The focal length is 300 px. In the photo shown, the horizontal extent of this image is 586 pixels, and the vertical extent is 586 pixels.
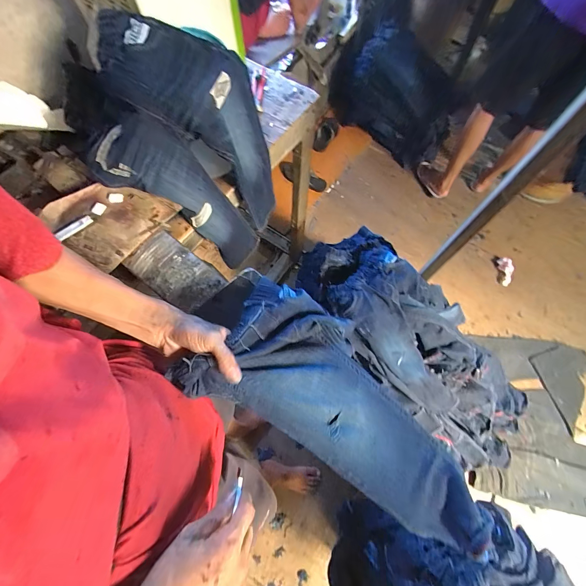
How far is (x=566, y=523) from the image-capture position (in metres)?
1.183

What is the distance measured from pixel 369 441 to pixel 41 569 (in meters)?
0.366

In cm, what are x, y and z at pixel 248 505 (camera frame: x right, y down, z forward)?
(-5.1, 24.0, 33.6)

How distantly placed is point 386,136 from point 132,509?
6.544 feet

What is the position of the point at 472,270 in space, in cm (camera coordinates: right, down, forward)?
(96.1, -12.1, 159.3)

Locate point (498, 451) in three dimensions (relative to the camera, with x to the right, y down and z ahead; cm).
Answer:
(84.9, 65.7, 123.1)

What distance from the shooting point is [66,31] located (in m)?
0.770

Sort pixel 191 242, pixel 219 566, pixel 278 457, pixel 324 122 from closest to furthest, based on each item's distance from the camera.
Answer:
pixel 219 566 < pixel 191 242 < pixel 278 457 < pixel 324 122

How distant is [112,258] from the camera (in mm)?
540

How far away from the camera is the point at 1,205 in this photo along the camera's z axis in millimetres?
293

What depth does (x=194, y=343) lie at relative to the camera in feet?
1.272

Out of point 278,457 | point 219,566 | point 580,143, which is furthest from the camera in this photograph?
point 580,143

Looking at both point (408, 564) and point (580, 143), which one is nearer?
point (408, 564)

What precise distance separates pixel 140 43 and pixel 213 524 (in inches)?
28.01

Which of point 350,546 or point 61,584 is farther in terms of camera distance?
point 350,546

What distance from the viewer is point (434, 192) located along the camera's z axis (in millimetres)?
1639

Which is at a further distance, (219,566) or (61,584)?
(219,566)

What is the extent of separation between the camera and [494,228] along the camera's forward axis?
164.8 cm

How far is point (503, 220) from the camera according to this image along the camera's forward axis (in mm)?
1656

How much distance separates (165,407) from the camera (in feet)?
1.197

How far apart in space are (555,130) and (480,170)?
1545 millimetres

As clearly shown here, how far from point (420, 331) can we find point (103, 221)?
2.955 feet

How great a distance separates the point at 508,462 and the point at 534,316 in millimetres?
739
